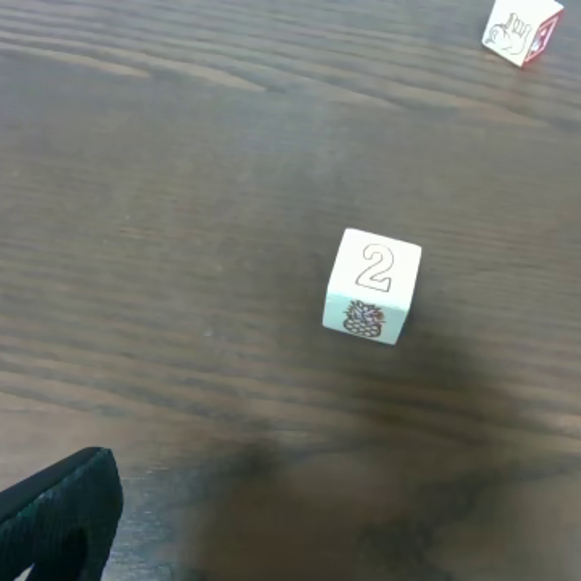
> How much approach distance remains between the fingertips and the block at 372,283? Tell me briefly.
Roughly 9.8 cm ahead of the tips.
